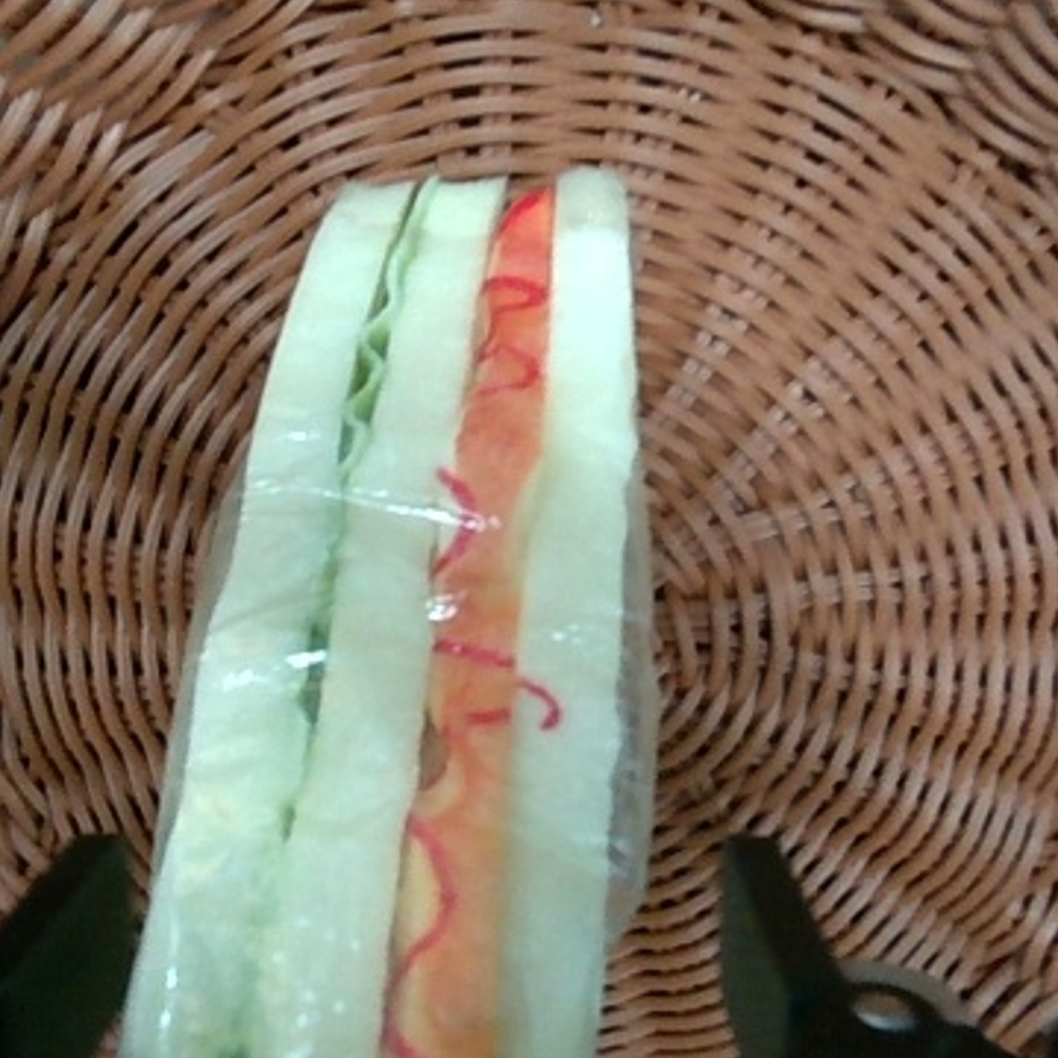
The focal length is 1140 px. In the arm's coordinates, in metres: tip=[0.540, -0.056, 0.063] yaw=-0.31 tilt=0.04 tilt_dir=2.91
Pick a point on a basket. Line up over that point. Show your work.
Basket: at (1018, 107)
Where the gripper would land: (434, 868)
Offset right in the picture: about 0.091 m
Offset up in the picture: about 0.110 m
Picture right, in the arm's axes = (cos(yaw), sin(yaw)) = (cos(-0.31), sin(-0.31)) = (0.952, -0.305)
Picture up, in the arm's axes = (-sin(yaw), cos(yaw)) = (0.305, 0.952)
Move = offset right * picture right + offset up * picture up = 0.091 * (0.952, -0.305) + 0.110 * (0.305, 0.952) = (0.120, 0.077) m
New position = tip + move = (0.540, -0.056) + (0.120, 0.077) = (0.660, 0.021) m
Distance to move = sqrt(0.120^2 + 0.077^2) = 0.143 m
Lined up before the move (within 0.02 m)? 0.143 >= 0.02, so no
